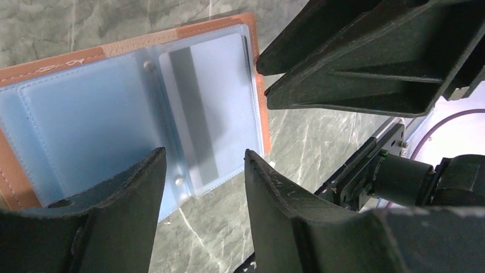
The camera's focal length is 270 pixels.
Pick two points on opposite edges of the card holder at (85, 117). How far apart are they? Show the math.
Real size ≈ 13.3 cm
Edge pixels: (22, 169), (258, 105)
Size in pixels = sqrt((258 - 22)^2 + (169 - 105)^2) = 245 px
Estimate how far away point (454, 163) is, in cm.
31.3
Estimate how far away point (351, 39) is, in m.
0.120
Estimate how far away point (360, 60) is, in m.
0.130
